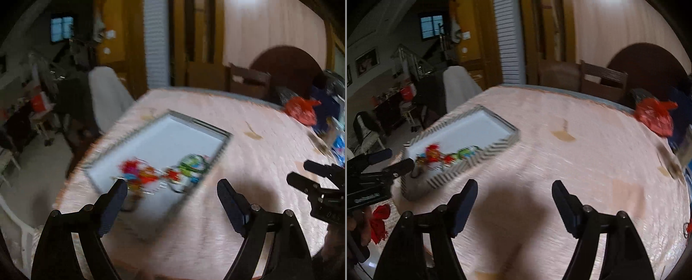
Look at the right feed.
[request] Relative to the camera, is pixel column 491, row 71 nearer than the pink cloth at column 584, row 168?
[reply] No
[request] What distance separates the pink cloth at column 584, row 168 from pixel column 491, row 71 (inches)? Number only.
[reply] 49.1
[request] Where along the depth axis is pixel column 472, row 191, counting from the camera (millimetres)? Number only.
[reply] 103
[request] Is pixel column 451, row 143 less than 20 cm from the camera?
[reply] No
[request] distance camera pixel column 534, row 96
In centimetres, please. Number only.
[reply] 57.9
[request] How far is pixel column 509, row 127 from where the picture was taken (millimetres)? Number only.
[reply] 360
